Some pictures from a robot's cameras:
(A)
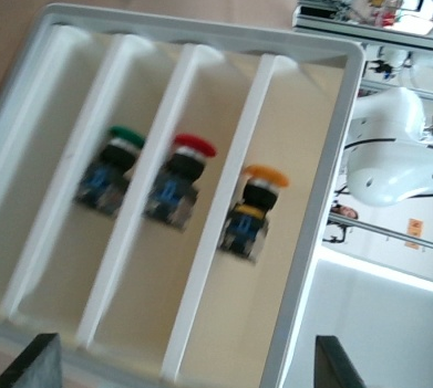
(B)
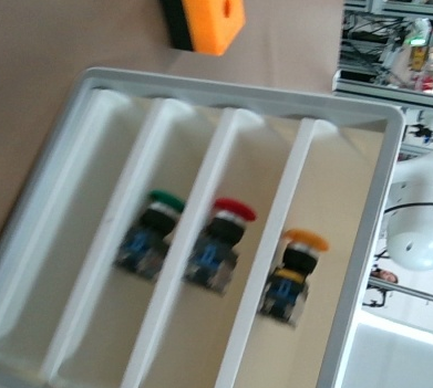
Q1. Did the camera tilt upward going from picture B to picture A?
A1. no

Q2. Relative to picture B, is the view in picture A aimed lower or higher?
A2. lower

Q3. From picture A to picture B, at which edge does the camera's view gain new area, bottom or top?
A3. top

